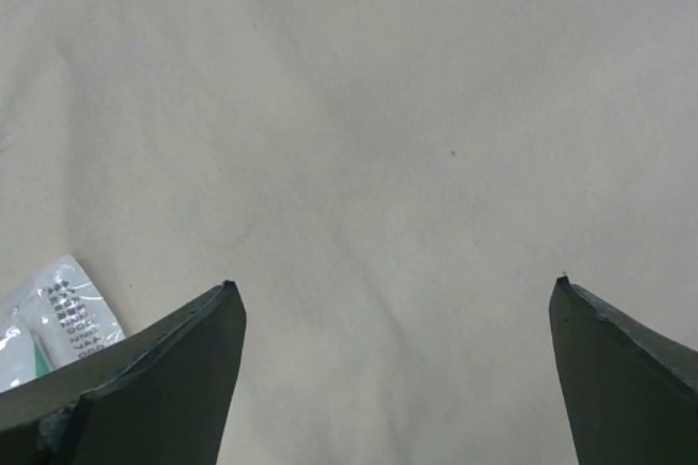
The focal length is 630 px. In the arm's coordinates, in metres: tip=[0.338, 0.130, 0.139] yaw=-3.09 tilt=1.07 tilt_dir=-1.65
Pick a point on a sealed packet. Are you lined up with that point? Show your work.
Sealed packet: at (6, 349)
Going straight down, the gripper lands at: (331, 314)
Offset right in the image ≈ -0.125 m
Offset up in the image ≈ -0.015 m
Image right, in the arm's axes = (cos(yaw), sin(yaw)) = (cos(-3.09), sin(-3.09)) = (-0.999, -0.052)
Image up, in the arm's axes = (-sin(yaw), cos(yaw)) = (0.052, -0.999)
Move = offset right × image right + offset up × image up = -0.125 × (-0.999, -0.052) + (-0.015) × (0.052, -0.999) = (0.124, 0.021) m
New position = tip + move = (0.338, 0.130) + (0.124, 0.021) = (0.462, 0.151) m
Length of the move = √(0.124² + 0.021²) = 0.126 m
Lined up (within 0.02 m)? 0.126 ≥ 0.02, so no
